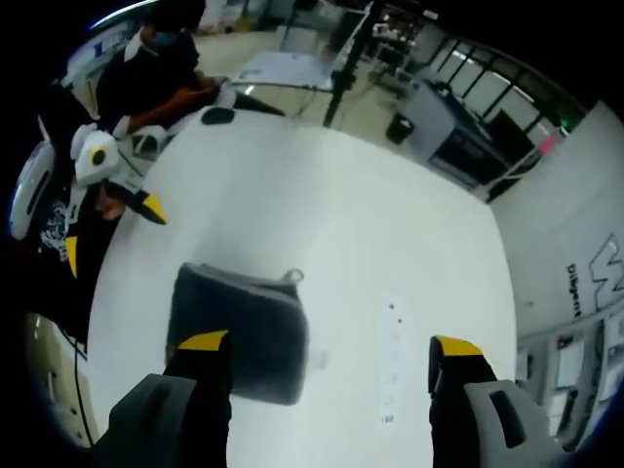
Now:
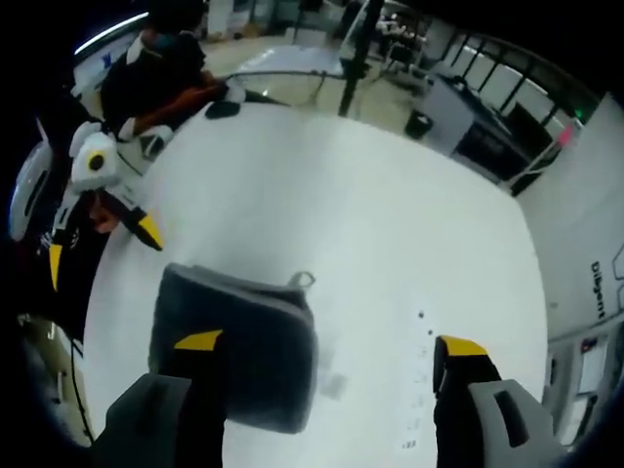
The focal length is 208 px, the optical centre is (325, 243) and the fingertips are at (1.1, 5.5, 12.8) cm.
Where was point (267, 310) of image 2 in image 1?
[269, 300]
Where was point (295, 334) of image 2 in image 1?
[292, 321]
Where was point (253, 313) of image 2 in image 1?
[257, 303]
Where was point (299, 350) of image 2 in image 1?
[295, 334]
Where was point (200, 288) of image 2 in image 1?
[212, 282]
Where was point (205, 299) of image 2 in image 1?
[216, 292]
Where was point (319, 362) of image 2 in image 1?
[310, 343]
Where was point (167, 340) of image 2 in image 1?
[181, 331]
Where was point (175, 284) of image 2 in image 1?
[191, 280]
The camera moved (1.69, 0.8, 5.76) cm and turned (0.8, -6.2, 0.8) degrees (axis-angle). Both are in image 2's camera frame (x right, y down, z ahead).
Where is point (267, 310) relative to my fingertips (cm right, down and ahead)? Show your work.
In image 1: (269, 300)
Lens distortion: small
Corrected for the turn = (269, 300) rotated by (-0.8, 6.2, -0.8) degrees = (293, 302)
Parallax in x = 293 − 267 = 26 px
Pixels from centre = 293 − 325 = -32 px
Depth = (focal length × move right − pixels from centre × move ahead) / parallax = (208 × 1.69 − (-32) × 5.76) / 26 = (351.52 − (-184.32)) / 26 = 535.84 / 26 = 20.6 cm
Right of the camera ≈ -6.1 cm
Down from the camera ≈ 7.1 cm
Offset = (right, down, depth) − fingertips = (-6.1, 7.1, 20.6) − (1.1, 5.5, 12.8) = (-7.2, 1.6, 7.8) cm
If I closed now, would that point be between the fingertips? no
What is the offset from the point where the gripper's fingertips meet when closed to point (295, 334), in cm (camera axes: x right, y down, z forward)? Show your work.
In image 1: (292, 321)
Lens distortion: small
Corrected for the turn = (292, 321) rotated by (-0.8, 6.2, -0.8) degrees = (316, 324)
Parallax in x = 316 − 295 = 21 px
Pixels from centre = 316 − 325 = -9 px
Depth = (focal length × move right − pixels from centre × move ahead) / parallax = (208 × 1.69 − (-9) × 5.76) / 21 = (351.52 − (-51.84)) / 21 = 403.36 / 21 = 19.2 cm
Right of the camera ≈ -2.9 cm
Down from the camera ≈ 9.2 cm
Offset = (right, down, depth) − fingertips = (-2.9, 9.2, 19.2) − (1.1, 5.5, 12.8) = (-4.0, 3.7, 6.4) cm
If I closed now, would that point be between the fingertips? no
